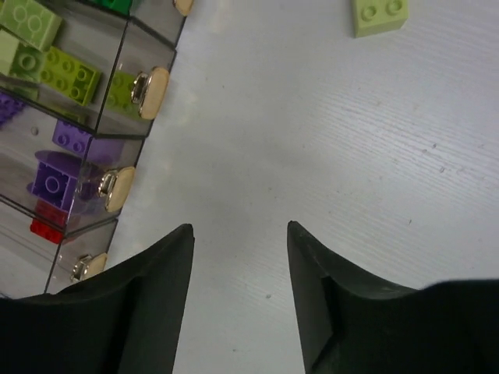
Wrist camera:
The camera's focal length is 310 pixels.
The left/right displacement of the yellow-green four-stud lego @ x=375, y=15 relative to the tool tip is 0.088 meters to the right.
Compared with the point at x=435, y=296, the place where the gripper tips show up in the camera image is higher.
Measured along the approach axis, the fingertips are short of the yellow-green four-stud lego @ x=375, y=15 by 0.136 meters.
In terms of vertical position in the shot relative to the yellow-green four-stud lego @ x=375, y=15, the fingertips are further down.
